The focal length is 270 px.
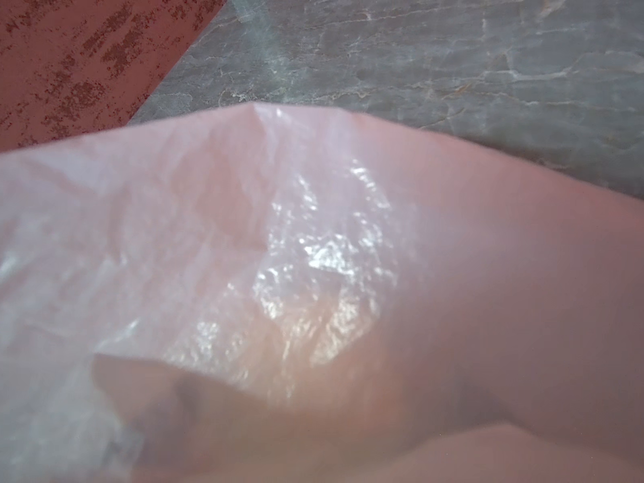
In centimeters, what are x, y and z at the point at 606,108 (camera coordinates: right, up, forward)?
(15.4, 6.8, 14.6)

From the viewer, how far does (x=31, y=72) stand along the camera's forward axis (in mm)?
289

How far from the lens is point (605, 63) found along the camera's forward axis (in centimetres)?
15.6

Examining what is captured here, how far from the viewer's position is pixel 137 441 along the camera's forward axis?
0.07 m

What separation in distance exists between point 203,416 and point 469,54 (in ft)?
0.89

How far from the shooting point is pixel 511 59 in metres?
0.18

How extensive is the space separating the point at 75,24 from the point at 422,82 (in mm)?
391

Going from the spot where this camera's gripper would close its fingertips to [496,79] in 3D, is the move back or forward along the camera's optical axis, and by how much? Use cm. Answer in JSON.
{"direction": "forward", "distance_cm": 8.1}

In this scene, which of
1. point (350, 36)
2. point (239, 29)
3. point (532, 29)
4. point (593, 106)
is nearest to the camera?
point (593, 106)

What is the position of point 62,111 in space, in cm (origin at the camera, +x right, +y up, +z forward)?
(-31.1, 14.6, 31.9)

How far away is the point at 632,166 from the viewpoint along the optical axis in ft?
0.43

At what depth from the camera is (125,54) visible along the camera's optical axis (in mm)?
349

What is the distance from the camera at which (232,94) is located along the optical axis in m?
0.27

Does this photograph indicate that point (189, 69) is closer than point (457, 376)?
No

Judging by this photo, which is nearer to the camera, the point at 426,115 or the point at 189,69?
the point at 426,115

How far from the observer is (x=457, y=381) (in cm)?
11.9

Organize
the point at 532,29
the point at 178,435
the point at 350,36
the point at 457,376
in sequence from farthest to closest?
the point at 350,36 → the point at 532,29 → the point at 457,376 → the point at 178,435

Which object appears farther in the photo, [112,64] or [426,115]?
[112,64]

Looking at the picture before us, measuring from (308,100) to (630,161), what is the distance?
204 millimetres

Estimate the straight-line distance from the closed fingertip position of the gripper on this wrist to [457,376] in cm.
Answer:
6.5

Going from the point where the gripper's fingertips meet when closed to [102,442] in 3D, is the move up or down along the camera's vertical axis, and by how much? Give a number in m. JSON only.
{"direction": "down", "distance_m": 0.048}

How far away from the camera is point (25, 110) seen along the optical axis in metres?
0.29

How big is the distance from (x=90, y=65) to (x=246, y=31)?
19.6 cm

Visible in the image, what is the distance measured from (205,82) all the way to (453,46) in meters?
0.25

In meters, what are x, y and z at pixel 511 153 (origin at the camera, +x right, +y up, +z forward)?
(0.108, 0.047, 0.154)

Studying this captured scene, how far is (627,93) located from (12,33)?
1.676 feet

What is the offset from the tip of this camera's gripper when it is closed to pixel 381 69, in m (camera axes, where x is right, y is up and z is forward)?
(0.050, 0.177, 0.120)
